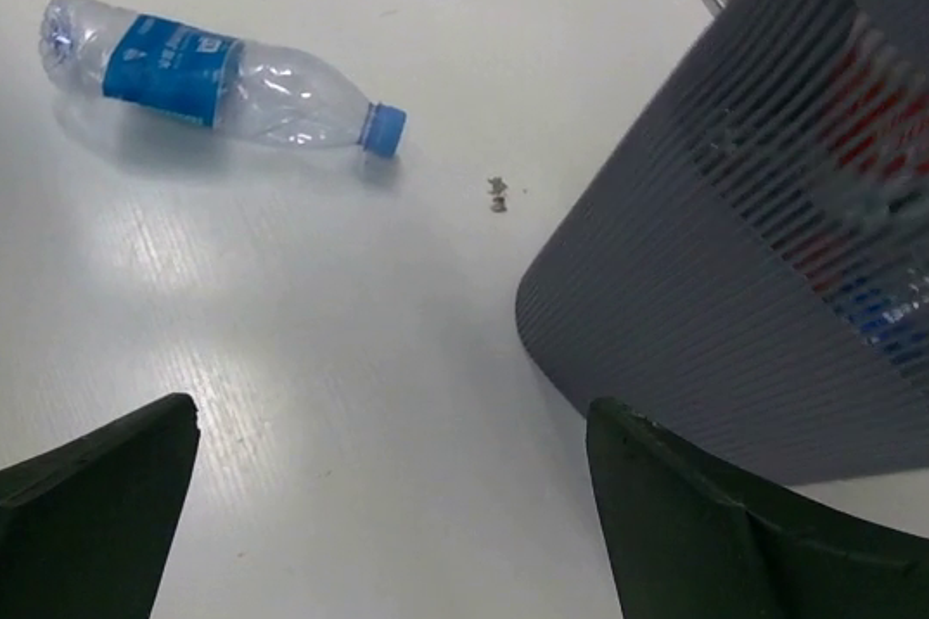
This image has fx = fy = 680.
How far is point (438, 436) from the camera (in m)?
0.40
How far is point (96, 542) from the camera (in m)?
0.10
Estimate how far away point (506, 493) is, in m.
0.40
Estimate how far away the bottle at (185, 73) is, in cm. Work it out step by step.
Real span ≈ 21.7 cm
Edge pixels: (42, 37), (403, 128)
Apparent span = √((403 − 42)² + (128 − 37)²) = 372 px
Depth = focal length × real span / apparent span = 680 × 21.7 / 372 = 39.7 cm
